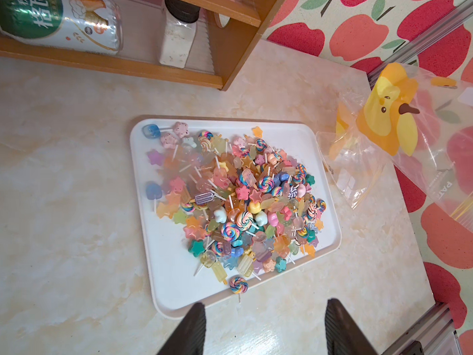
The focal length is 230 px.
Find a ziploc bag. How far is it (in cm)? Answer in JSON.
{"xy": [415, 99], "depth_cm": 28.7}
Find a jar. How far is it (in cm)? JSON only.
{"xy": [180, 12], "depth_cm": 28.5}
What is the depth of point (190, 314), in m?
0.08
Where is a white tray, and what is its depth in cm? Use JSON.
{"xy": [180, 289], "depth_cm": 31.3}
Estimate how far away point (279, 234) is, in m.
0.39
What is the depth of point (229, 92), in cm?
44.6
